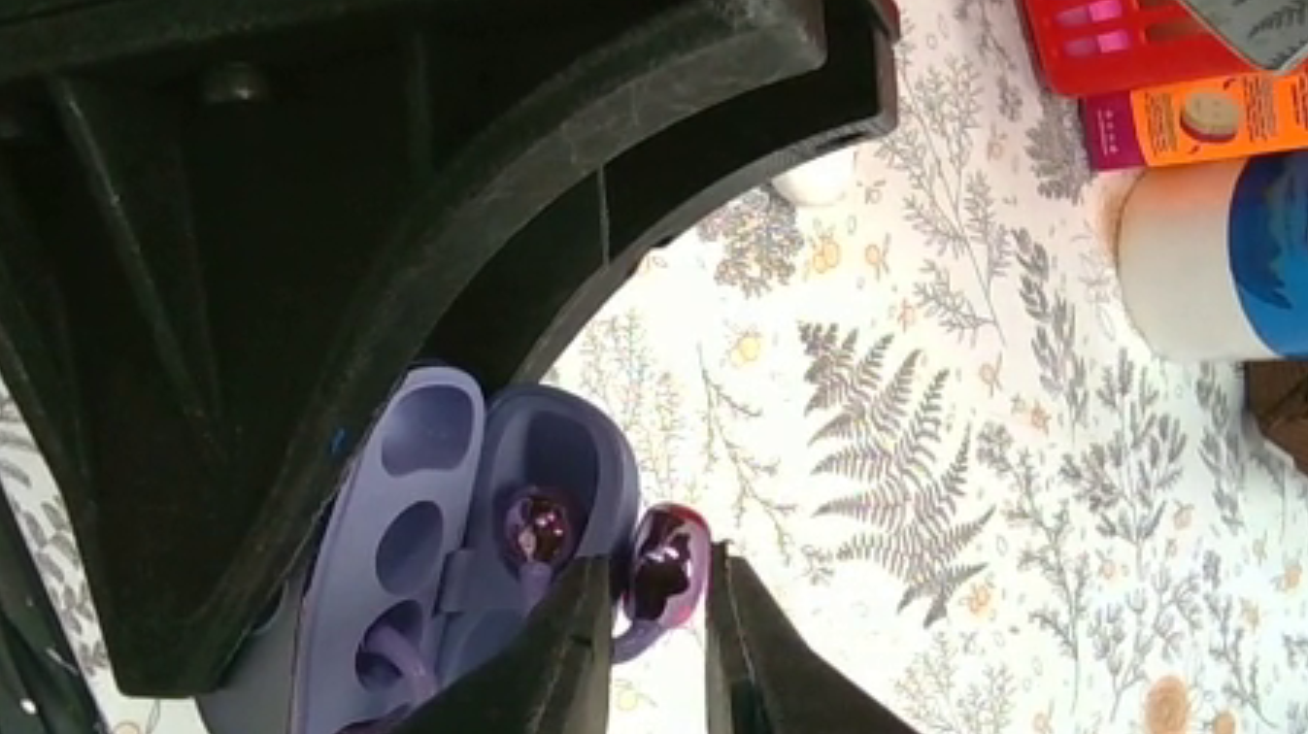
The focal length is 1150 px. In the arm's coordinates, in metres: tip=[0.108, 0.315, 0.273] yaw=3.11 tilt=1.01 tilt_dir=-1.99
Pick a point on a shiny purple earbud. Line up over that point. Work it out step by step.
Shiny purple earbud: pixel (540, 528)
Spot straight below the gripper: (637, 575)
Offset right in the picture ≈ -0.009 m
Offset up in the picture ≈ 0.007 m
Picture right, in the arm's axes = (cos(yaw), sin(yaw)) = (cos(3.11), sin(3.11)) = (-1.000, 0.032)
Picture up, in the arm's axes = (-sin(yaw), cos(yaw)) = (-0.032, -1.000)
Move = offset right * picture right + offset up * picture up = -0.009 * (-1.000, 0.032) + 0.007 * (-0.032, -1.000) = (0.009, -0.007) m
Target = tip + move = (0.108, 0.315) + (0.009, -0.007) = (0.117, 0.308) m
Length of the move = sqrt(0.009^2 + (-0.007)^2) = 0.011 m
Lined up before moving (within 0.02 m)? 0.011 < 0.02, so yes
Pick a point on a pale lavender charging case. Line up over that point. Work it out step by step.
Pale lavender charging case: pixel (412, 557)
Spot straight below the gripper: (637, 575)
Offset right in the picture ≈ -0.025 m
Offset up in the picture ≈ 0.002 m
Picture right, in the arm's axes = (cos(yaw), sin(yaw)) = (cos(3.11), sin(3.11)) = (-1.000, 0.032)
Picture up, in the arm's axes = (-sin(yaw), cos(yaw)) = (-0.032, -1.000)
Move = offset right * picture right + offset up * picture up = -0.025 * (-1.000, 0.032) + 0.002 * (-0.032, -1.000) = (0.025, -0.003) m
Target = tip + move = (0.108, 0.315) + (0.025, -0.003) = (0.133, 0.312) m
Length of the move = sqrt(0.025^2 + (-0.003)^2) = 0.025 m
Lined up before moving (within 0.02 m)? 0.025 >= 0.02, so no
